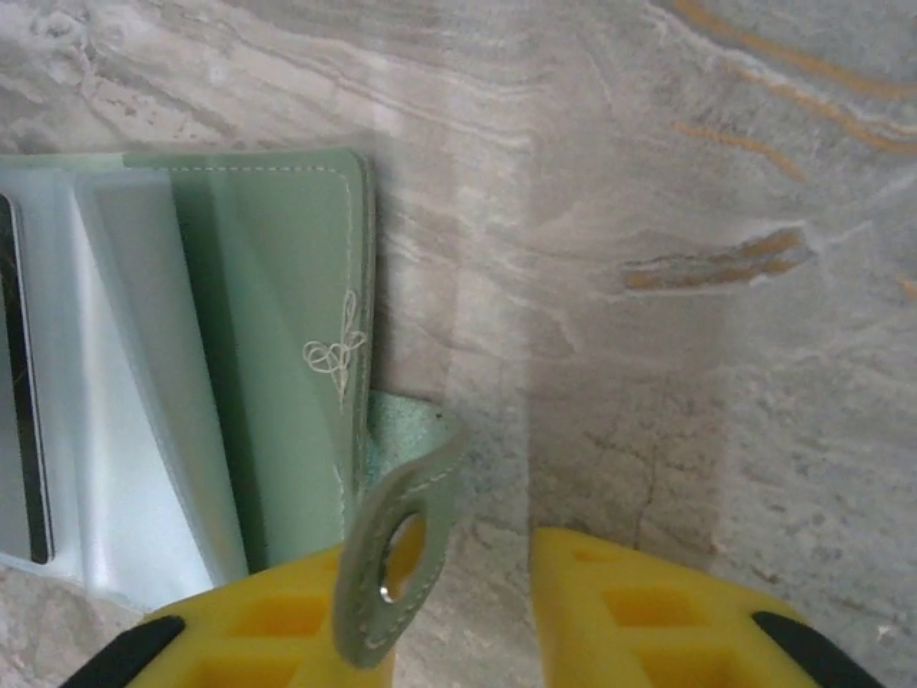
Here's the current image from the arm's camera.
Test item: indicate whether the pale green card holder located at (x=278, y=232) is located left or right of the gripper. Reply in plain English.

To bring the tool in line with the pale green card holder, nudge it left.

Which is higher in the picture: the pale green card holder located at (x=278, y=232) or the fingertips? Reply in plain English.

The pale green card holder located at (x=278, y=232) is higher in the picture.

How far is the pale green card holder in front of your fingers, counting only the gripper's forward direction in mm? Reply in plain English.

Only counting the approach direction, the pale green card holder is forward of the fingertip plane by 32 millimeters.

